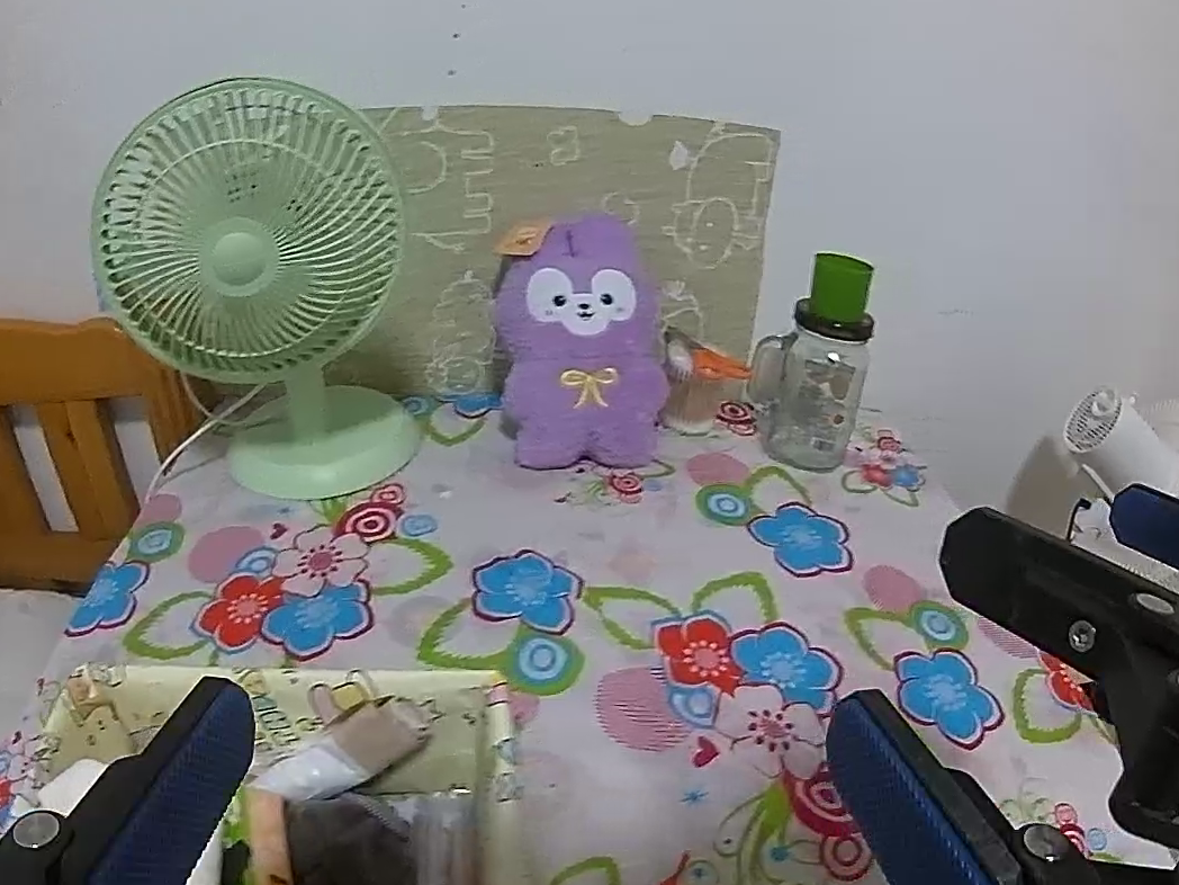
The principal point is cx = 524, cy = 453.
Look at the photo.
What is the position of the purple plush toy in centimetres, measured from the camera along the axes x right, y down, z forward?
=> [3.2, -14.7, 55.6]
